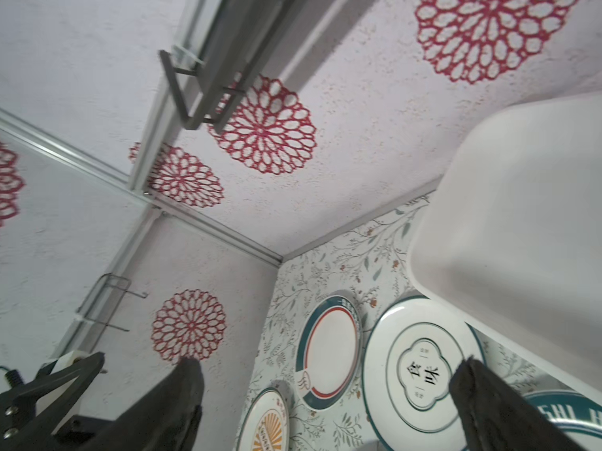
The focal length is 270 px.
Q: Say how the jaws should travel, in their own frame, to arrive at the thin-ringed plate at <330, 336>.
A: 1.0 cm left, 31.8 cm down, 30.7 cm forward
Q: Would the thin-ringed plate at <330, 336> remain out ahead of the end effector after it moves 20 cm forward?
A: yes
